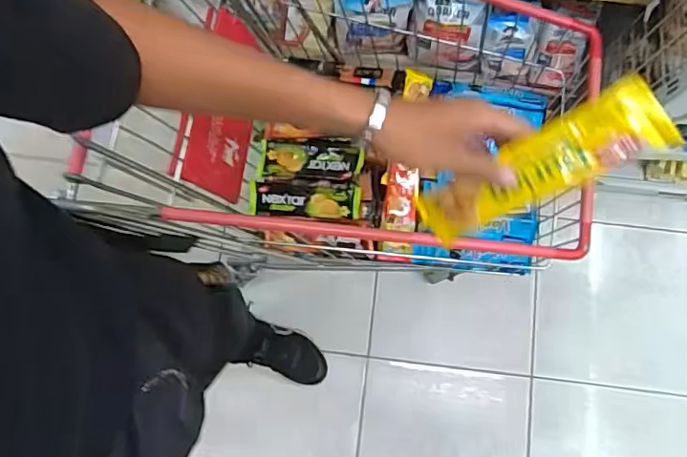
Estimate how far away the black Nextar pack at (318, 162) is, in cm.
92.8
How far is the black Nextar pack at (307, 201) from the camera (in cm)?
90.3
